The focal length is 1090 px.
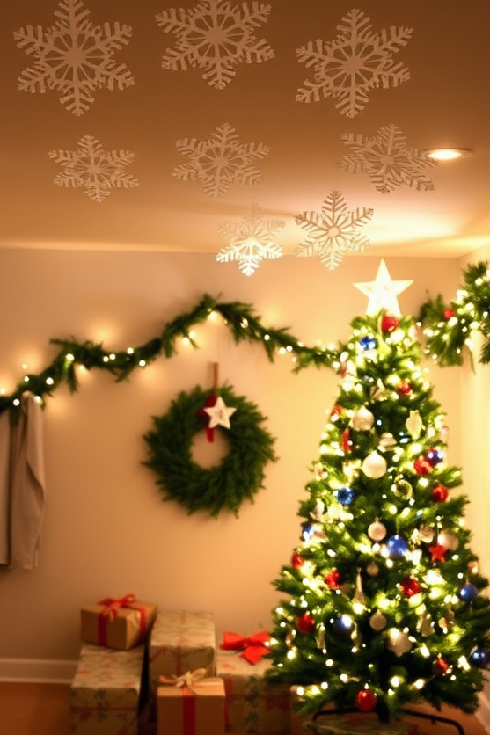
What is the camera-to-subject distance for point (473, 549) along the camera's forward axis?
19.8 feet

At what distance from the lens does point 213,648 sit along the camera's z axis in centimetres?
569

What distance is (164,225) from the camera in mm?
5172

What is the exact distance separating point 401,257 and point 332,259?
13.5 ft

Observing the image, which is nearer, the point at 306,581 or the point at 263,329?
the point at 306,581

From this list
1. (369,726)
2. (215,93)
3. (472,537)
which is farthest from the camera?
(472,537)

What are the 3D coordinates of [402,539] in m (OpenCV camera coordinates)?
(0.73, 0.80, 5.15)

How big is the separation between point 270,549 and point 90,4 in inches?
192

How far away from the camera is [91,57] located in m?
2.40

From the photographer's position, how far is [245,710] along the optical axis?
5.59 metres

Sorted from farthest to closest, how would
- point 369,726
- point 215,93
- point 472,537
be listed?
point 472,537, point 369,726, point 215,93

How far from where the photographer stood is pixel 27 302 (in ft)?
21.1

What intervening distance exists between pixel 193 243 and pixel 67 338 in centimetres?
102

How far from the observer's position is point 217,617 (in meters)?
6.46

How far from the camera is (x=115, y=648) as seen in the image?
19.7 ft

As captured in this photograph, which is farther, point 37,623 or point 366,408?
point 37,623

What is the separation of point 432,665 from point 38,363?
2.85 metres

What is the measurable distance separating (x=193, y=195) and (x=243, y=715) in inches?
111

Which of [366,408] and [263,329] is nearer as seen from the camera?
[366,408]

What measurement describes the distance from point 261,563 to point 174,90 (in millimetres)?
4385

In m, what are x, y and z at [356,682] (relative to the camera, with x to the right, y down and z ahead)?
(0.51, 1.44, 5.10)

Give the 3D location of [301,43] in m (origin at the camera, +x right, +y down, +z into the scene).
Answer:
(0.11, -0.65, 2.14)

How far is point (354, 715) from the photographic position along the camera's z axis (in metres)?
5.21
